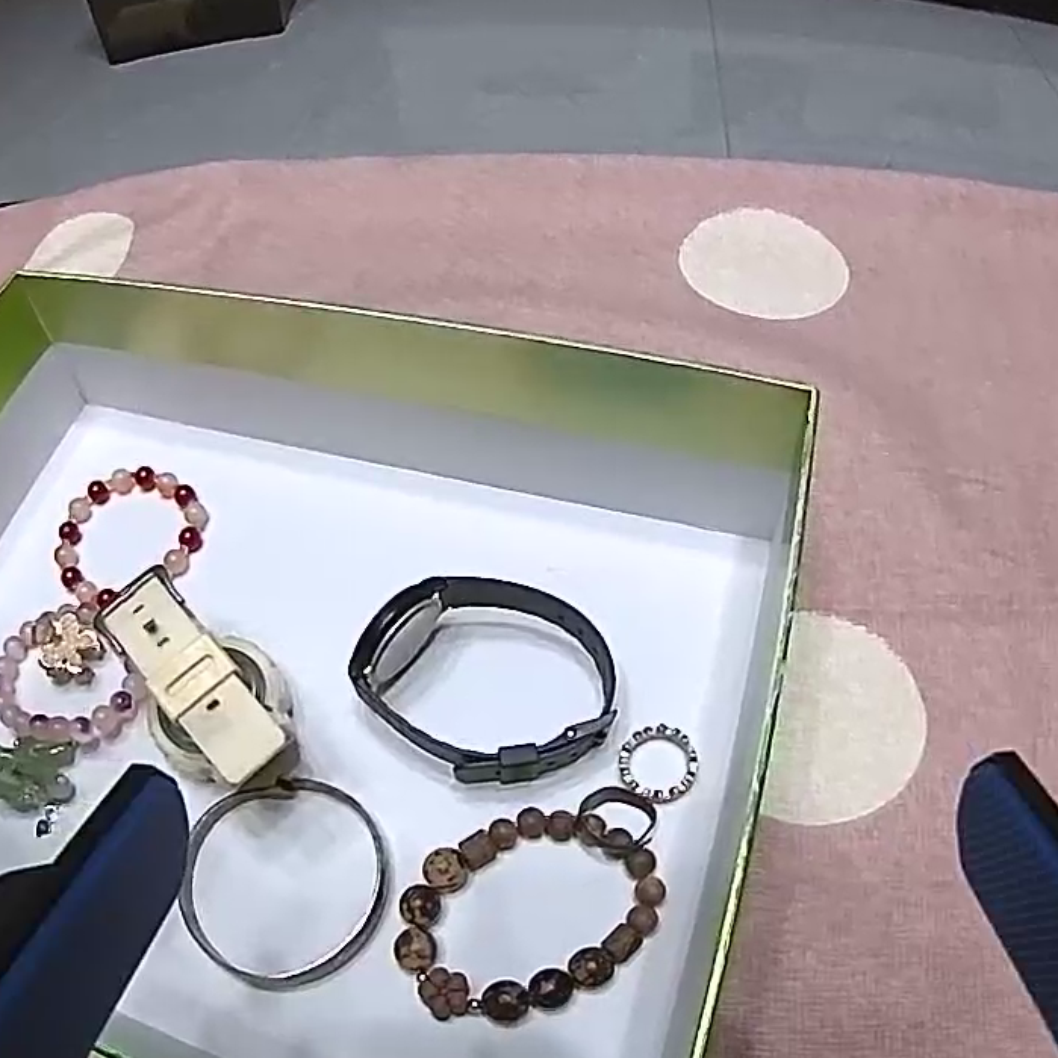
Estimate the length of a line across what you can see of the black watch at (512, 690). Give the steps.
True span ≈ 7.1 cm
Edges: (393, 597), (590, 751)
Apparent span = √((590 − 393)² + (751 − 597)²) = 250 px
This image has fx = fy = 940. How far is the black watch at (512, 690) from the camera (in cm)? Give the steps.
Distance = focal length × true span / apparent span = 940 × 7.1 / 250 = 26.7 cm
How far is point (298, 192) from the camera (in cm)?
41.6
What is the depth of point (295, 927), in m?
0.23
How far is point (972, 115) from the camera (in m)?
1.31
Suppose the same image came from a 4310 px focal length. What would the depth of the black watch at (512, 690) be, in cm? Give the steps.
Distance = focal length × true span / apparent span = 4310 × 7.1 / 250 = 122.4 cm
